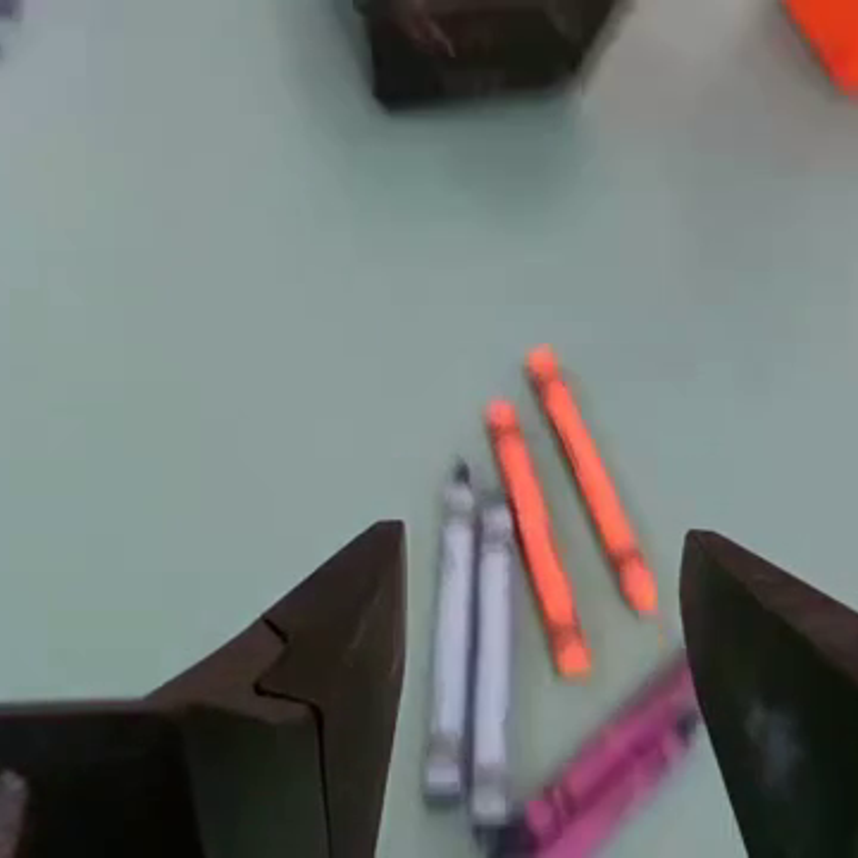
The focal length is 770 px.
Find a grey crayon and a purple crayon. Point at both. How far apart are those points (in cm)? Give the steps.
Grey crayon: at (454, 599), depth ≈ 19.0 cm
Purple crayon: at (613, 775), depth ≈ 17.3 cm
Gap in the image plane ≈ 5.1 cm
Depth gap = 19.0 − 17.3 = 1.7 cm
Distance = √(gap in the image plane² + depth gap²) = √(5.1² + 1.7²) = 5.4 cm
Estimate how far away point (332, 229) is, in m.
0.27
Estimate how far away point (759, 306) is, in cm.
26.8
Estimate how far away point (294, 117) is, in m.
0.29
